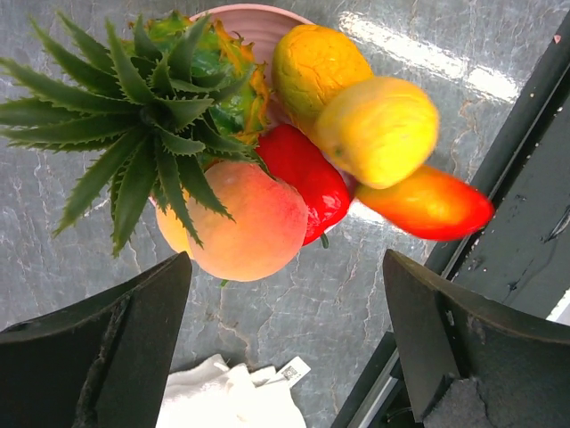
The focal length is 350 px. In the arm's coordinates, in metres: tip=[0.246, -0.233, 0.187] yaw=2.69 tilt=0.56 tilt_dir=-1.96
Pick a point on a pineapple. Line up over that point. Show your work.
Pineapple: pixel (152, 107)
Spot straight below the gripper: (290, 223)
Error right in the image: about -0.059 m
Error up in the image: about 0.062 m
Image right, in the arm's axes = (cos(yaw), sin(yaw)) = (cos(2.69), sin(2.69)) = (-0.900, 0.436)
Image up, in the arm's axes = (-sin(yaw), cos(yaw)) = (-0.436, -0.900)
Move = error right * image right + error up * image up = -0.059 * (-0.900, 0.436) + 0.062 * (-0.436, -0.900) = (0.026, -0.082) m
Target = tip + move = (0.246, -0.233) + (0.026, -0.082) = (0.272, -0.315) m
Distance to move = sqrt(0.026^2 + (-0.082)^2) = 0.086 m
Lined up to begin with (within 0.02 m)? 0.086 >= 0.02, so no
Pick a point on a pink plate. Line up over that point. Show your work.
Pink plate: pixel (259, 21)
Spot straight below the gripper: (290, 223)
Error right in the image: about -0.027 m
Error up in the image: about 0.119 m
Image right, in the arm's axes = (cos(yaw), sin(yaw)) = (cos(2.69), sin(2.69)) = (-0.900, 0.436)
Image up, in the arm's axes = (-sin(yaw), cos(yaw)) = (-0.436, -0.900)
Move = error right * image right + error up * image up = -0.027 * (-0.900, 0.436) + 0.119 * (-0.436, -0.900) = (-0.028, -0.119) m
Target = tip + move = (0.246, -0.233) + (-0.028, -0.119) = (0.218, -0.352) m
Distance to move = sqrt((-0.028)^2 + (-0.119)^2) = 0.122 m
Lined up to begin with (within 0.02 m)? 0.122 >= 0.02, so no
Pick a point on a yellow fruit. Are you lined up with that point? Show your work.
Yellow fruit: pixel (378, 129)
Spot straight below the gripper: (290, 223)
Error right in the image: about 0.047 m
Error up in the image: about 0.048 m
Image right, in the arm's axes = (cos(yaw), sin(yaw)) = (cos(2.69), sin(2.69)) = (-0.900, 0.436)
Image up, in the arm's axes = (-sin(yaw), cos(yaw)) = (-0.436, -0.900)
Move = error right * image right + error up * image up = 0.047 * (-0.900, 0.436) + 0.048 * (-0.436, -0.900) = (-0.063, -0.023) m
Target = tip + move = (0.246, -0.233) + (-0.063, -0.023) = (0.183, -0.256) m
Distance to move = sqrt((-0.063)^2 + (-0.023)^2) = 0.067 m
Lined up (within 0.02 m)? 0.067 >= 0.02, so no
